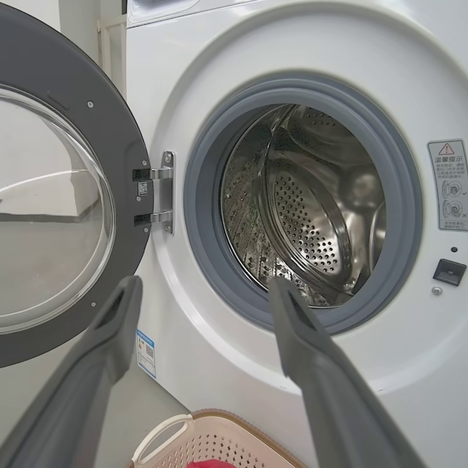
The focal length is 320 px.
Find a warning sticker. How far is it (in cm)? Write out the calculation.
Position in the image: (448, 158)
Endpoints: (445, 140), (457, 230)
Apparent size = √((457 - 445)² + (230 - 140)²) = 91 px
Real size ≈ 8.4 cm
Depth = focal length × real size / apparent size = 320 × 8.4 / 91 = 29.5 cm
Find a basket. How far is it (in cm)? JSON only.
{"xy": [214, 436], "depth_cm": 51.6}
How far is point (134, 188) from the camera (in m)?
0.50
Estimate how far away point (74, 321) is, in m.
0.50
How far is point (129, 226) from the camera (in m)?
0.51
